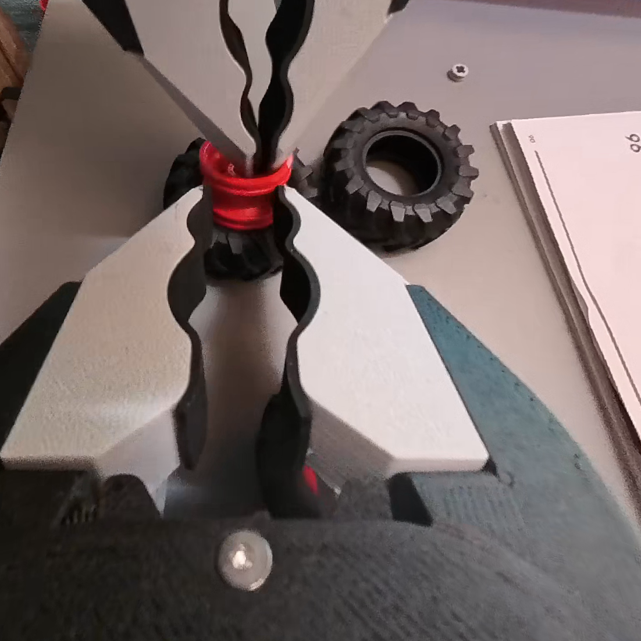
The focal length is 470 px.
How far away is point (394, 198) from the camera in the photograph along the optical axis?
0.163 m

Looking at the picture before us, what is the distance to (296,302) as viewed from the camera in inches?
4.22

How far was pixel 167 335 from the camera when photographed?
80 millimetres

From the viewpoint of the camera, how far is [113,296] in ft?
0.280

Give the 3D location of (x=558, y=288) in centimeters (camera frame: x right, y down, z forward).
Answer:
(8.6, -1.5, 19.3)

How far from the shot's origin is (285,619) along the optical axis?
0.052 metres

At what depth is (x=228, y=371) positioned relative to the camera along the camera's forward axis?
16.4cm

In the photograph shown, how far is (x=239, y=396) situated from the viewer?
0.533ft

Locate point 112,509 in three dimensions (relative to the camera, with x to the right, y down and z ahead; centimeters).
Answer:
(-2.6, 2.2, 5.9)

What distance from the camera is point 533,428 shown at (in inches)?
3.04

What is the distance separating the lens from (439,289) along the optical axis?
0.607ft

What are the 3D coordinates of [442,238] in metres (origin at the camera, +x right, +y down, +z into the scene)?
(0.046, -0.034, 0.190)
